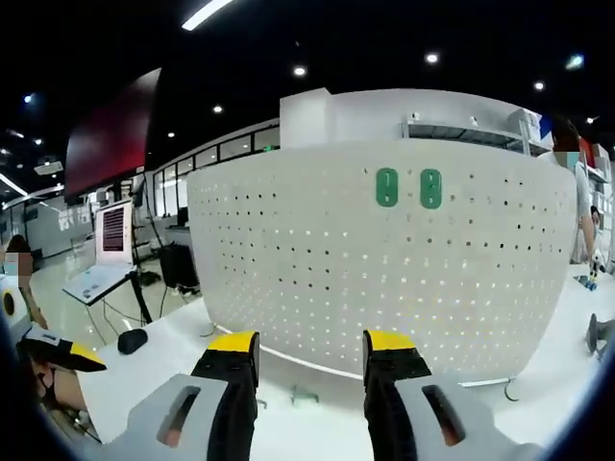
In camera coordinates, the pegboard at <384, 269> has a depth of 23.8 cm.
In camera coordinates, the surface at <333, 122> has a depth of 248.9 cm.
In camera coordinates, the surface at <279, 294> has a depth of 31.9 cm.
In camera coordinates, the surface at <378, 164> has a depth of 21.5 cm.
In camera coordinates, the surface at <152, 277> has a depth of 237.4 cm.
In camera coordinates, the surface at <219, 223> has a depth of 34.6 cm.
